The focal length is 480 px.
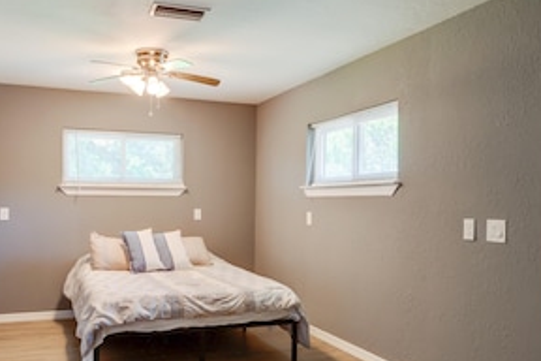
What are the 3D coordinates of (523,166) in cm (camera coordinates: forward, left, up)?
(266, -130, 6)

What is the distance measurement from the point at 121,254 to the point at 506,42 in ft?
11.4

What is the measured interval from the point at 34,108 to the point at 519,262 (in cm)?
435

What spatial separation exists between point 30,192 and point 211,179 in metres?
1.89

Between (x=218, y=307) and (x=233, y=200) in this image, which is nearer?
(x=218, y=307)

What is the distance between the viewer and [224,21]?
3117 mm

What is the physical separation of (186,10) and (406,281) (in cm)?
225

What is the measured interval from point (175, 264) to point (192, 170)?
124 centimetres

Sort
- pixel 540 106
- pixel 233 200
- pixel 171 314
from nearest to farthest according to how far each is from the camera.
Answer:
pixel 540 106 → pixel 171 314 → pixel 233 200

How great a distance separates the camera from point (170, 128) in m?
5.24

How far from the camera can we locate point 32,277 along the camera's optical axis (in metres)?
4.60

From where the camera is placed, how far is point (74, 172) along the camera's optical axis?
16.0 ft

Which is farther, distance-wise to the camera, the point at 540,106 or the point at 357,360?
the point at 357,360

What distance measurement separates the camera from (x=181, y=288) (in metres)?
3.54

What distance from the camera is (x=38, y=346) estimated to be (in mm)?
3728

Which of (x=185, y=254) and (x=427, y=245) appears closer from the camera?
(x=427, y=245)

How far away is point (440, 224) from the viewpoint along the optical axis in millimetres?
3123

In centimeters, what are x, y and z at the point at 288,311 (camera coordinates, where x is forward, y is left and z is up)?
(353, -12, -97)

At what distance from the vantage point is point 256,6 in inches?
114

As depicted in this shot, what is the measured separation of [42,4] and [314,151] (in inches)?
104

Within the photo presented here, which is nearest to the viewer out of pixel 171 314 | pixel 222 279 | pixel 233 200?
pixel 171 314

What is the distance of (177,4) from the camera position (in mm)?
2823

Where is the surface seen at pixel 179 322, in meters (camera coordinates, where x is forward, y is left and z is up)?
(3.23, 0.64, -0.98)
